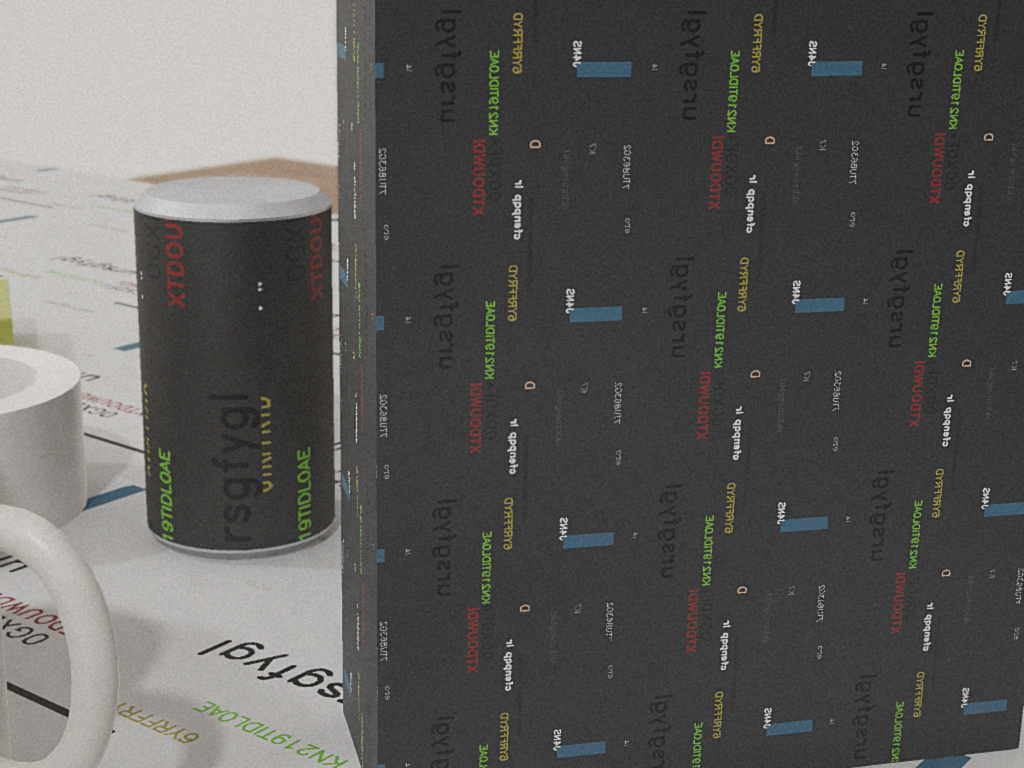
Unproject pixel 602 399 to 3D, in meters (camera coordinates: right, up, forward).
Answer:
(0.021, -0.004, 0.390)

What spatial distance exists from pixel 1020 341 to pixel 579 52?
13.6 cm

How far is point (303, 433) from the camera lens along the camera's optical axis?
0.562 m

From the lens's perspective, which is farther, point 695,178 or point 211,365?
point 211,365

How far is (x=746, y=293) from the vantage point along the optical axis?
0.392 m

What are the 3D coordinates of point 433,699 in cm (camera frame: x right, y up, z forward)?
(-1.9, -7.6, 40.1)

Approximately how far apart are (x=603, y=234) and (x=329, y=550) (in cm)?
23.3

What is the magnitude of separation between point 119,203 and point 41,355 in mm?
614

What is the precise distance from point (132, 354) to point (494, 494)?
469mm

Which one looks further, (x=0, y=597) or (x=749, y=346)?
(x=0, y=597)

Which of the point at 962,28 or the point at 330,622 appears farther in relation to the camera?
the point at 330,622

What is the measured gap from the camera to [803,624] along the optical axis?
1.380 feet

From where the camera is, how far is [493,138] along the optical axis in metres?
0.367

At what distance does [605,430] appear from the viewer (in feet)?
1.288

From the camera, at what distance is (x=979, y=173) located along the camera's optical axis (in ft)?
1.306

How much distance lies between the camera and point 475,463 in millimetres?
387

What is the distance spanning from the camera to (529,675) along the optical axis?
1.331ft
